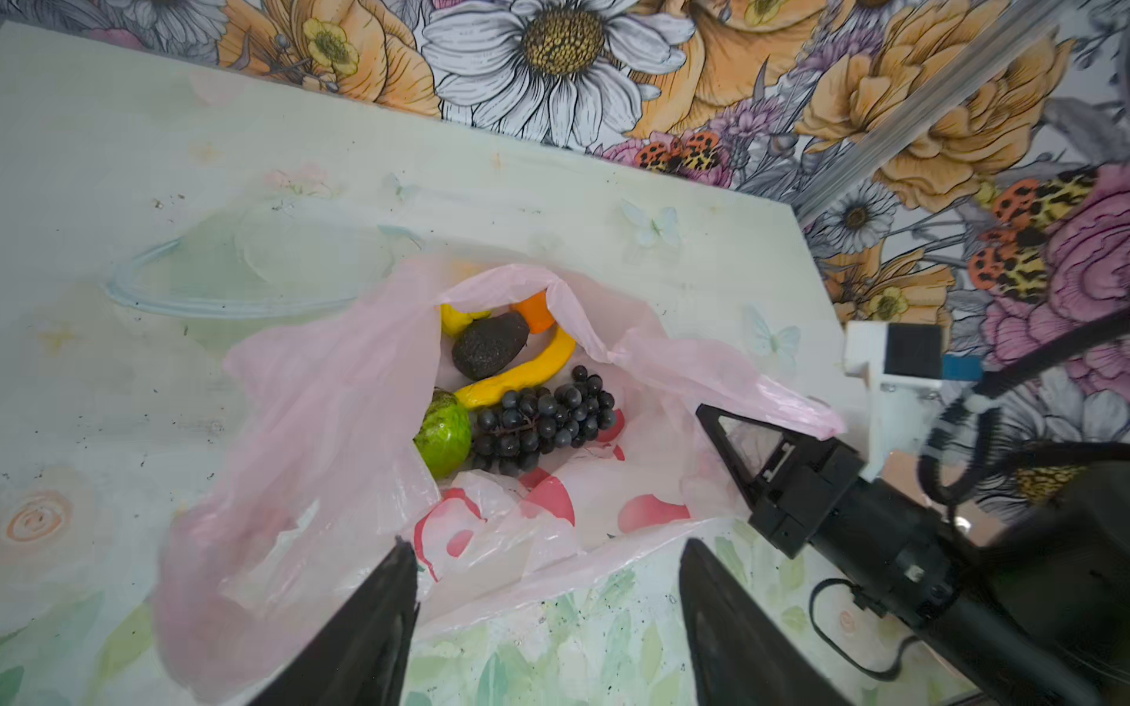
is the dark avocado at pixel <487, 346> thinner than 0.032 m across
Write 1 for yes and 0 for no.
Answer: 0
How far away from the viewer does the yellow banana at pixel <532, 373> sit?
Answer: 0.403 m
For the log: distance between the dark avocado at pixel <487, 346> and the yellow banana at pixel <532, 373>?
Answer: 0.053 m
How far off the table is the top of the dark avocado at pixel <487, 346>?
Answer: 0.046 m
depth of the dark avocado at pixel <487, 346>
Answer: 0.392 m
